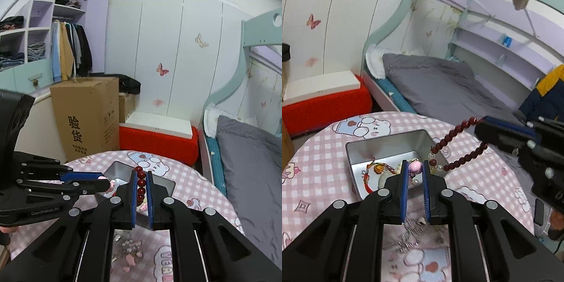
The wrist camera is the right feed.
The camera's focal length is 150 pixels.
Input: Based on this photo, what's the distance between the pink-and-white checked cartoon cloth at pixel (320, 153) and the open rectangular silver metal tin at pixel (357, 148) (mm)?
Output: Looks like 96 millimetres.
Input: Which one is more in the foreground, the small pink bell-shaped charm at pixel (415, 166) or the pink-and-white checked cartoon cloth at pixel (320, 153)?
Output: That's the small pink bell-shaped charm.
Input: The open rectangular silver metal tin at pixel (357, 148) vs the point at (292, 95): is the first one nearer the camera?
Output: yes
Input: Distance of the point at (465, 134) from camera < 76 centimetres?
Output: yes
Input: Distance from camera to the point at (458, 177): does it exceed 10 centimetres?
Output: yes
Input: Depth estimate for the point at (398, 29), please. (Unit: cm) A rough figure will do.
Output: Close to 108 centimetres.
